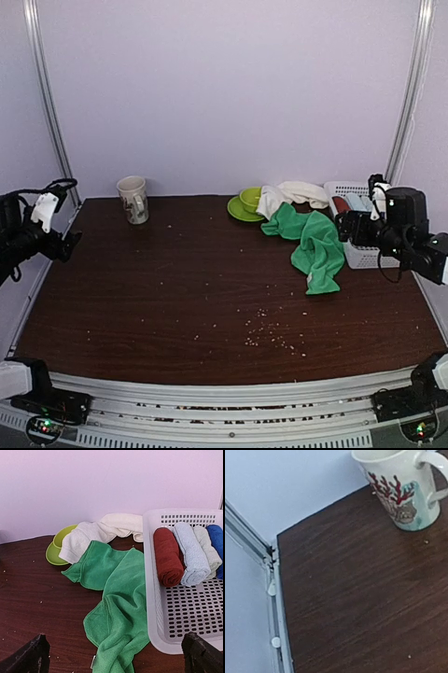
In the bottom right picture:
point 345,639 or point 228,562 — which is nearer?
point 345,639

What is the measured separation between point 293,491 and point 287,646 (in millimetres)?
268

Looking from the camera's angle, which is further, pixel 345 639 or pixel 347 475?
pixel 347 475

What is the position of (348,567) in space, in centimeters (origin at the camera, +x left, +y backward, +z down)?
(-1.8, -44.9, 0.9)

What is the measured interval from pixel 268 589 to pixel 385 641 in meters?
0.272

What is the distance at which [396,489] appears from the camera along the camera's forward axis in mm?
364

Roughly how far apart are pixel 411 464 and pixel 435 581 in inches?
5.82

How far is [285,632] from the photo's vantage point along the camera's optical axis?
1.450 feet

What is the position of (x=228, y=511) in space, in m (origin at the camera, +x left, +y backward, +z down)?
(0.194, -0.517, -0.087)

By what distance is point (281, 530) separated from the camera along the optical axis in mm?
588

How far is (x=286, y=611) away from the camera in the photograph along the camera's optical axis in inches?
17.99

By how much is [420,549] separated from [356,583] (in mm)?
100

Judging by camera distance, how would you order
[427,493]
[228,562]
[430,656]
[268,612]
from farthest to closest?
[268,612], [228,562], [427,493], [430,656]

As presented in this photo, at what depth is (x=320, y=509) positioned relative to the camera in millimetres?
568

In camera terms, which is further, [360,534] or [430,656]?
[360,534]

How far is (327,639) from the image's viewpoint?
1.294 ft

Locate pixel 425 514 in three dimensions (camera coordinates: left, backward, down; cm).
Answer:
(-12.3, -40.5, -6.5)

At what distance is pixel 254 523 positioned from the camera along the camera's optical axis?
1.856 ft

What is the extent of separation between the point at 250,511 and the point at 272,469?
0.095 metres

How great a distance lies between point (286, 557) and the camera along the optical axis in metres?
0.531

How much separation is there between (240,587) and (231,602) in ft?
0.160

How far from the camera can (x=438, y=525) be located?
1.357 feet

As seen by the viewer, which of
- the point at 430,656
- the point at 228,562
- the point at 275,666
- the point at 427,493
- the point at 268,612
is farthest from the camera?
the point at 268,612
